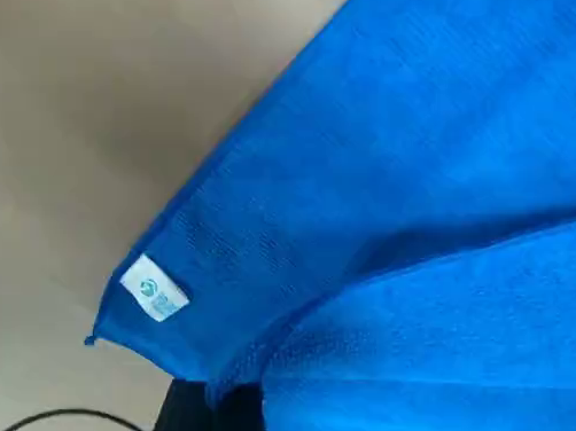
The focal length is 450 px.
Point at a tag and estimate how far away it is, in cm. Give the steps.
Pixel: (153, 289)
Edges: (129, 267), (175, 312)
Span in the image = √((175 - 129)² + (312 - 267)²) = 64 px
Actual span ≈ 3.4 cm
Distance = focal length · actual span / span in the image = 450 · 3.4 / 64 = 23.9 cm
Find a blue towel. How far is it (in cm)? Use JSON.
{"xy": [384, 251], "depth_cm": 20.8}
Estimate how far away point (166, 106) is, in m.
0.189
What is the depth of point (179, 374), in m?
0.260
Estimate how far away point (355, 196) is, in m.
0.196
